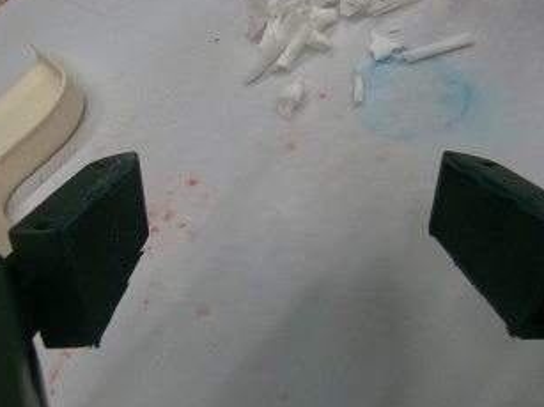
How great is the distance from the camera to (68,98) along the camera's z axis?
0.680ft

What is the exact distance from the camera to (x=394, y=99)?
15.8 centimetres

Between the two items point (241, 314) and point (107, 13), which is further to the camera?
point (107, 13)

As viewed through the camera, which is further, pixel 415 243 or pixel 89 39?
pixel 89 39

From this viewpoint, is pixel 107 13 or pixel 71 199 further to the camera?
pixel 107 13

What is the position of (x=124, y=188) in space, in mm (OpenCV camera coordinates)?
(-36, -4, 94)

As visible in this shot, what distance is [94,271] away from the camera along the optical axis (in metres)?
0.078

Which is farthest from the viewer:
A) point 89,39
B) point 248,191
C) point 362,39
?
point 89,39

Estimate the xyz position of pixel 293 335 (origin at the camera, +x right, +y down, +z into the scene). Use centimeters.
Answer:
(0.7, 4.2, 12.4)

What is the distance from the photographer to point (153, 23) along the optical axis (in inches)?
9.84

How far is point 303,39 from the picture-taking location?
0.193 m

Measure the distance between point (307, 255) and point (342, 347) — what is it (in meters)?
0.033

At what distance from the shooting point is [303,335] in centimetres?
12.3

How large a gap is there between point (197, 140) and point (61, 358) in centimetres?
10.6

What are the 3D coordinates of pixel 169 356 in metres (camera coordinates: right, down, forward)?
(-0.035, 0.053, 0.132)

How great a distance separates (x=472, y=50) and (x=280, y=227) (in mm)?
109

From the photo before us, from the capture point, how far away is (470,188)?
0.259 feet

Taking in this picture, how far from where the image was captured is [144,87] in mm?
217

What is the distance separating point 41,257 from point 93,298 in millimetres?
14

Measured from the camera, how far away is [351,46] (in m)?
0.182

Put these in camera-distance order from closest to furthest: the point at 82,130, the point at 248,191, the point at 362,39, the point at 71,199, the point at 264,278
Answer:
the point at 71,199 < the point at 264,278 < the point at 248,191 < the point at 362,39 < the point at 82,130

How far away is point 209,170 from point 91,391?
9.5 centimetres

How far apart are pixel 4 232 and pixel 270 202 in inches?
4.92
